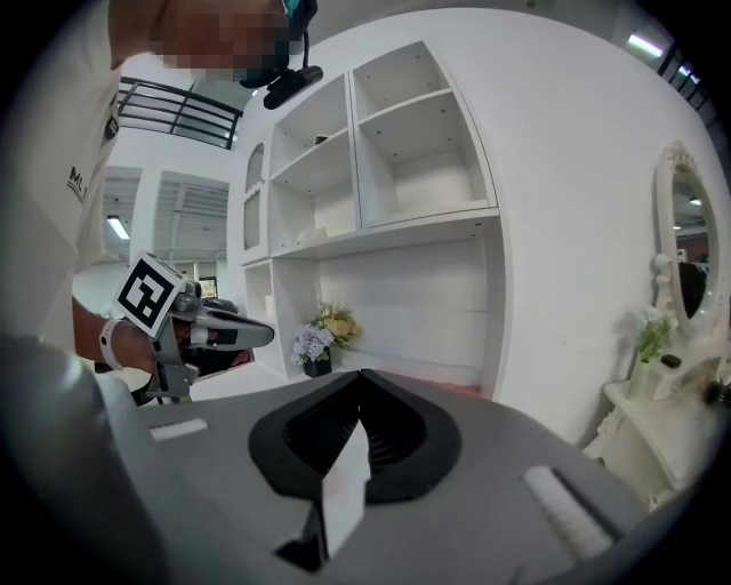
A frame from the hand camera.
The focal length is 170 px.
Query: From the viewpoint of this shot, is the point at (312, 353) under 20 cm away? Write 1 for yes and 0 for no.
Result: 0
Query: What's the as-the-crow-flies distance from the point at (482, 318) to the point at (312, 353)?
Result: About 56.0 cm
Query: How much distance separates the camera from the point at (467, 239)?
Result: About 48.4 cm
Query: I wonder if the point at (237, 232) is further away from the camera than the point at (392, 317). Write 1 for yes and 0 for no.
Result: 1
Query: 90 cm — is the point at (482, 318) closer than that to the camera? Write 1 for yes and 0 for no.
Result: 1
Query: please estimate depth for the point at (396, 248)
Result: About 61.7 cm
